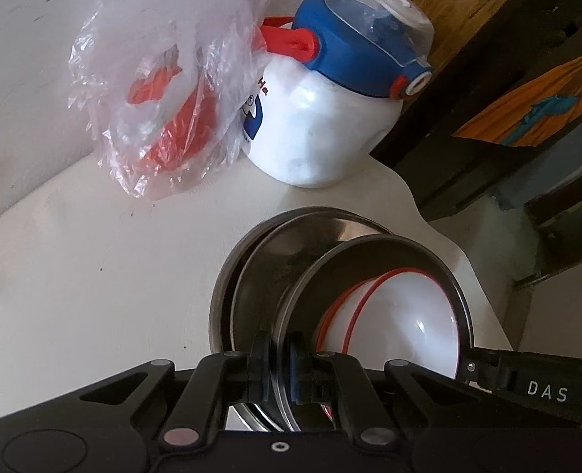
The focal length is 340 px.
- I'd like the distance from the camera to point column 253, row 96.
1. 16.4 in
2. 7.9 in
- 2
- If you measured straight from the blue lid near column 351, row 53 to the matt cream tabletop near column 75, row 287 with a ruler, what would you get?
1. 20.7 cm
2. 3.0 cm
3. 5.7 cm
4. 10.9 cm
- 1
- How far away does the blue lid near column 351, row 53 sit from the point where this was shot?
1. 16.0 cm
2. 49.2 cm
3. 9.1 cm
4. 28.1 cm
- 1
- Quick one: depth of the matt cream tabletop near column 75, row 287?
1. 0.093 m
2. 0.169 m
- 2
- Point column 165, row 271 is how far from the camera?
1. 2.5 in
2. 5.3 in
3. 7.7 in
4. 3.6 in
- 3
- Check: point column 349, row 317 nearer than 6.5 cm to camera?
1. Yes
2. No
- 2
